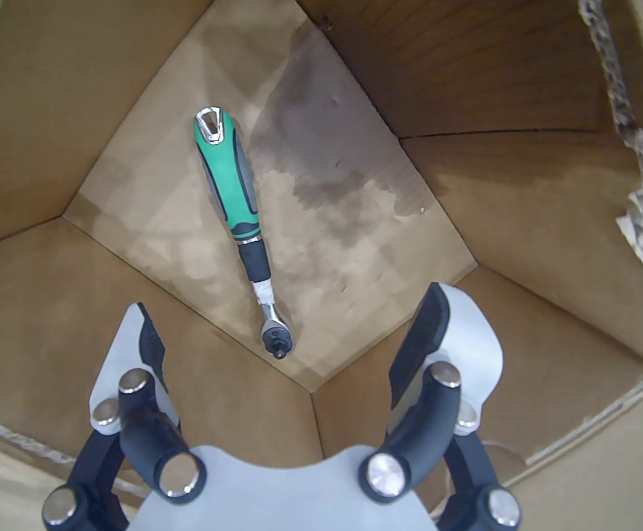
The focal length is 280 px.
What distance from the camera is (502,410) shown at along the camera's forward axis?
0.658 feet

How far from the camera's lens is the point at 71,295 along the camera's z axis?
0.153 meters

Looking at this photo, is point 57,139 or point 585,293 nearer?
point 57,139

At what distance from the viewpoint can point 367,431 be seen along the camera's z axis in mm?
233

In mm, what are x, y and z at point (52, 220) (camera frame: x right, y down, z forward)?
(-197, -33, 179)

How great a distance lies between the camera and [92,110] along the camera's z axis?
13.5 cm

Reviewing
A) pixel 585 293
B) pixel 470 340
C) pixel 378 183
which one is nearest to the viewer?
pixel 470 340

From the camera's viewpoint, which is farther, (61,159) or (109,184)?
(109,184)

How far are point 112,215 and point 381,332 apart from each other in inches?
10.42

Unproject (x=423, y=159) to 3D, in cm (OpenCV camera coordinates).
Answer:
(7.3, -7.5, 20.8)

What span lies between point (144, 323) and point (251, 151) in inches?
5.81

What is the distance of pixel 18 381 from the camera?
0.334 feet

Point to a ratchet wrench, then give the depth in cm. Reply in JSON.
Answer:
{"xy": [230, 185], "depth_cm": 18.2}

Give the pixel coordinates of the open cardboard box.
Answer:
(511,230)

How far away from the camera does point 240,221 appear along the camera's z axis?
19.4 cm

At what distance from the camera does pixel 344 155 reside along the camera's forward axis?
21.3 cm

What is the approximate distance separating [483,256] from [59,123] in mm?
310

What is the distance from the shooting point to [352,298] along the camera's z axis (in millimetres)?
265

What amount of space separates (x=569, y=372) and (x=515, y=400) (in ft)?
0.134
